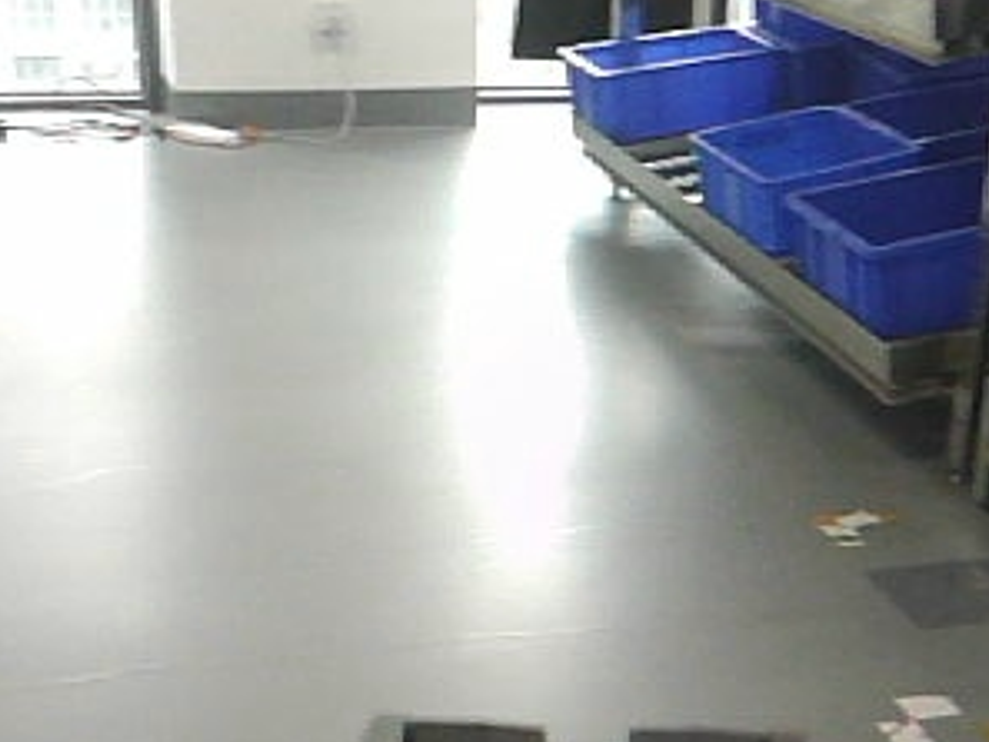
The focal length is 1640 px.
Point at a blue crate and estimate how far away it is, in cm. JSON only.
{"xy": [750, 197], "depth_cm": 297.2}
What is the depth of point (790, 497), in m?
2.525
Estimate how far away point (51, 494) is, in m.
2.453
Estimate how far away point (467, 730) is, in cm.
11.1
